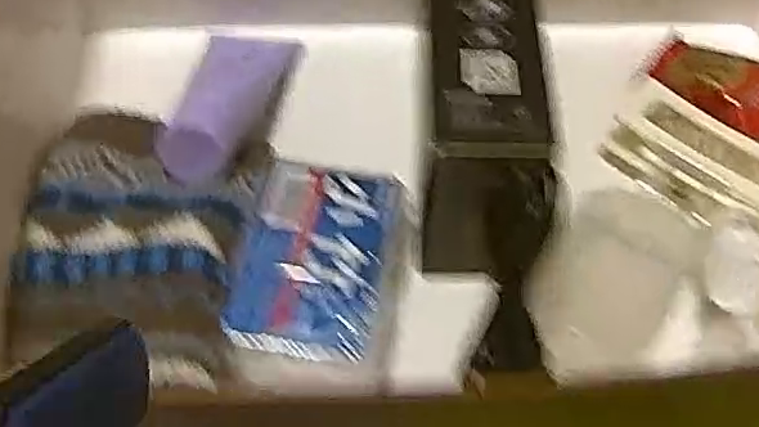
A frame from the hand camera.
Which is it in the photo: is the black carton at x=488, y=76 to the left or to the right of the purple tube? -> right
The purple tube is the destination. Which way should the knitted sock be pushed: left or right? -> right
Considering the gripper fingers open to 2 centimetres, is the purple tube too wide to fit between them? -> yes
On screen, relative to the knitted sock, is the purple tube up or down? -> up
